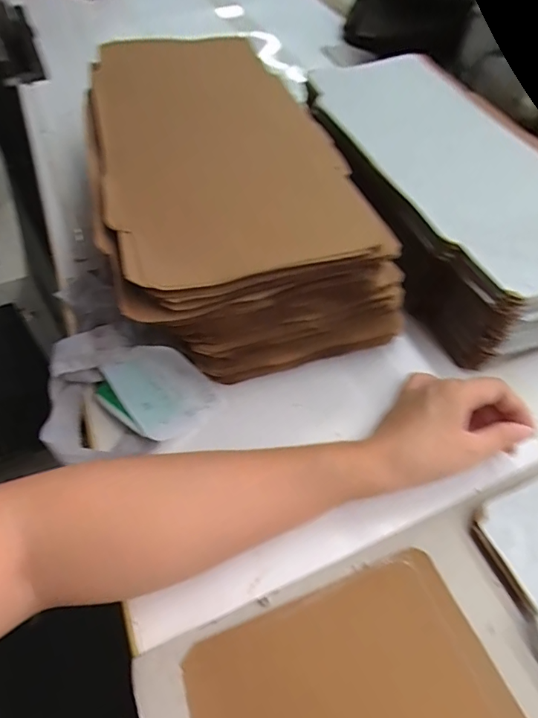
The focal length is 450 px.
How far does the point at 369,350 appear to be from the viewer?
408 mm

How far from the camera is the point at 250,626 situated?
0.28 metres

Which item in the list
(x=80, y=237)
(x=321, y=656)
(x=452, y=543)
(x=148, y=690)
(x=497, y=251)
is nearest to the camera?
(x=148, y=690)

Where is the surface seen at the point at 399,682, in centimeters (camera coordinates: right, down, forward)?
(8.1, 20.1, 28.0)

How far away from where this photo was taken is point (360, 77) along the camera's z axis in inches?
23.03

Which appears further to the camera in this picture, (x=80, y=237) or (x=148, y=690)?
(x=80, y=237)

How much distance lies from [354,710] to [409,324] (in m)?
0.30

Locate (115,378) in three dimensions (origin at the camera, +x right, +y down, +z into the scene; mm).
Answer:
(-123, 16, 361)

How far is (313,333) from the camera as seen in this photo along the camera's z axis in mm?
371

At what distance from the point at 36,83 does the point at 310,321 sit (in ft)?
1.54

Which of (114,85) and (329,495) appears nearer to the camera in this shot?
(329,495)

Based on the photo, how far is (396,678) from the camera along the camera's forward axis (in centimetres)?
28.1

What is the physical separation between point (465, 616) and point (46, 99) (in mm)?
736

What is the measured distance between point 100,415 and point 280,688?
22.9cm

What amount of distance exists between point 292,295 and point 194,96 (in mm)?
297

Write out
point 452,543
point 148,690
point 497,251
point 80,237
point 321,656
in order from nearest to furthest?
point 148,690
point 321,656
point 452,543
point 497,251
point 80,237

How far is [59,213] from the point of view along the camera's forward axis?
0.50 m

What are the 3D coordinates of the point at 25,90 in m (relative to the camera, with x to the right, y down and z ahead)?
(-0.300, -0.331, 0.555)

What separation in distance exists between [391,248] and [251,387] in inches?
6.31

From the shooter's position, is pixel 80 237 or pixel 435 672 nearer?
pixel 435 672

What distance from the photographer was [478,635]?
11.28 inches

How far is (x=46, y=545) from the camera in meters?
0.25

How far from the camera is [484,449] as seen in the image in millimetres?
316
